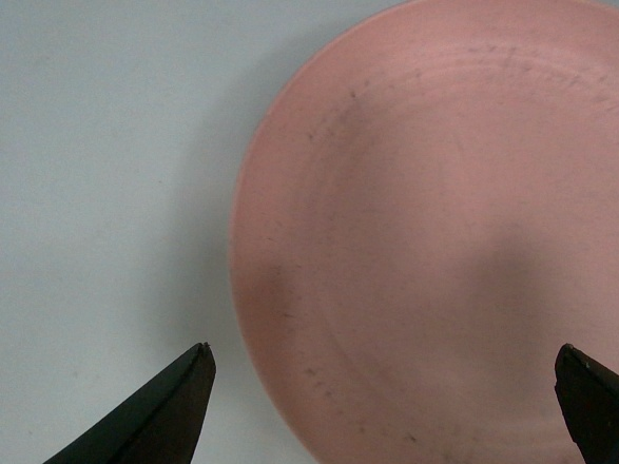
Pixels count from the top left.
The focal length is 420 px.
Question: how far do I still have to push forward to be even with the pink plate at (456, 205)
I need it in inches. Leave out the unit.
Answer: 4.0

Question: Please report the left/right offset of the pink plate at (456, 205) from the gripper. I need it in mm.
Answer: right: 45

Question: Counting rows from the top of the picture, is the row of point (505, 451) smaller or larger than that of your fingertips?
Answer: larger

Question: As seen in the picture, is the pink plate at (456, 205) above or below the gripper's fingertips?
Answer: above

